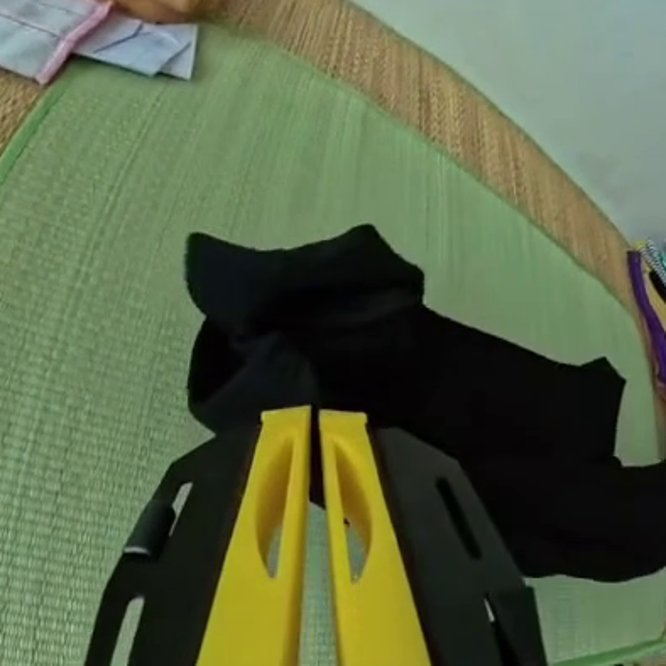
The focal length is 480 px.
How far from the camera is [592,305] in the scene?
35.77 inches

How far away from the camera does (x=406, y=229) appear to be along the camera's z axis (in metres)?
0.617

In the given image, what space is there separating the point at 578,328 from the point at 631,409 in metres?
0.234

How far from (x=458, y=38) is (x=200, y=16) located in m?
0.518

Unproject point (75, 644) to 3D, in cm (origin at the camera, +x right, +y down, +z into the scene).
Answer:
(-17.8, 20.3, 24.5)

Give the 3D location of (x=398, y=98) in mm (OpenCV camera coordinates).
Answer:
(105, -383, 737)

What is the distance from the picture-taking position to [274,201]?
19.86 inches

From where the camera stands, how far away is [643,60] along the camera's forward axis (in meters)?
0.777

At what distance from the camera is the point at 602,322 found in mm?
916

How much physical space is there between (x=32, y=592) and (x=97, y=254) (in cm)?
26.8

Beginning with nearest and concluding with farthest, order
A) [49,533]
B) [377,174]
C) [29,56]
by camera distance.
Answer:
[49,533], [29,56], [377,174]

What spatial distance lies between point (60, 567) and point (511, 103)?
1.103 metres

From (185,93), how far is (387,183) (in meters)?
0.279

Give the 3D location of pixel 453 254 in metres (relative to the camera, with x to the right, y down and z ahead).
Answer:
(0.168, -0.113, 0.659)

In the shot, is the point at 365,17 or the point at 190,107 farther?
the point at 365,17

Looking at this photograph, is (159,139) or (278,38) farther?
(278,38)

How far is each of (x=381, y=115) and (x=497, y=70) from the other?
39.3 cm

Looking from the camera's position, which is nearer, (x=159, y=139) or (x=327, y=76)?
(x=159, y=139)

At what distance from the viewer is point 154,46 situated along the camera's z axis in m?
0.488

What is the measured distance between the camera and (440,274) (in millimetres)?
624

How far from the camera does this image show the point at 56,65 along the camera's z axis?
15.85 inches

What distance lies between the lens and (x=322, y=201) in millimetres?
544

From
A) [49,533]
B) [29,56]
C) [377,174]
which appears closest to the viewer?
[49,533]
